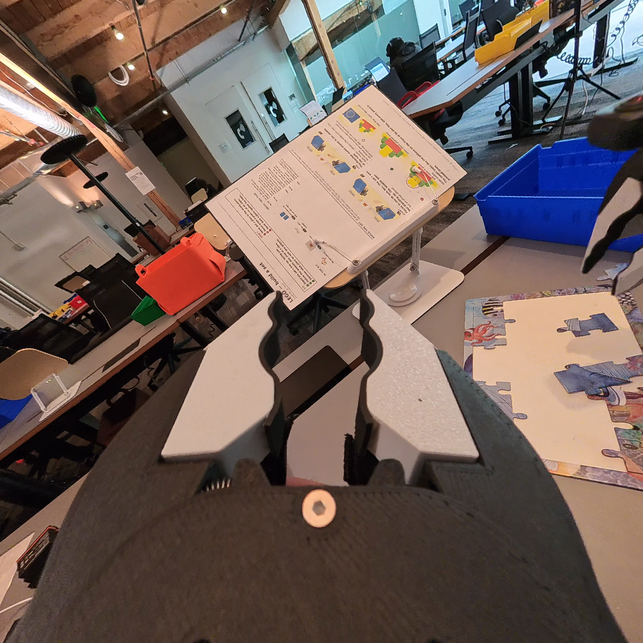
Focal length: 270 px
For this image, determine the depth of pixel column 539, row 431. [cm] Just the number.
33.3
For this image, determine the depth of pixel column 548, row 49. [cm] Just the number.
200.5
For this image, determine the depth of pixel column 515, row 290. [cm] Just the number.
49.4
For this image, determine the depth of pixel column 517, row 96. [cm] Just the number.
238.1
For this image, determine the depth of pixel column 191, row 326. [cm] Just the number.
194.6
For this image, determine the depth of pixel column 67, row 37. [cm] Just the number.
353.3
